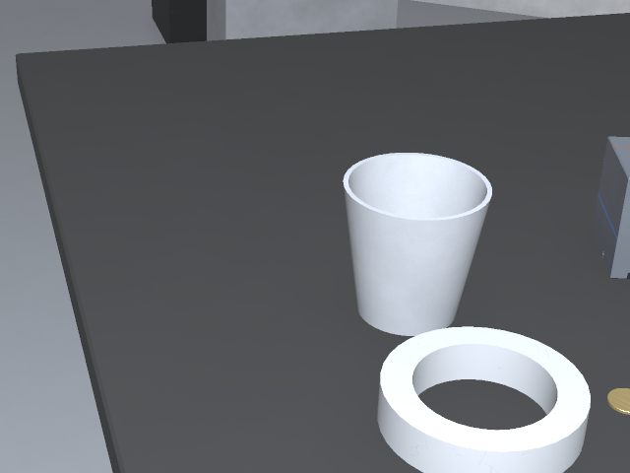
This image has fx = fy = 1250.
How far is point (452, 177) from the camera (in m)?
0.750
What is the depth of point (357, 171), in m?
0.737
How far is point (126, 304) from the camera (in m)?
0.751
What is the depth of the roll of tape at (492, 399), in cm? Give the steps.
Actual size ≈ 11.0 cm
Opposite edges: (378, 399), (590, 399)
Apparent size = 590 - 378 = 212 px
Depth = focal length · actual size / apparent size = 1250 · 11.0 / 212 = 64.9 cm
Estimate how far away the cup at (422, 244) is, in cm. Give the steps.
Actual size ≈ 7.2 cm
Opposite edges: (350, 244), (476, 244)
Apparent size = 476 - 350 = 126 px
Depth = focal length · actual size / apparent size = 1250 · 7.2 / 126 = 71.4 cm
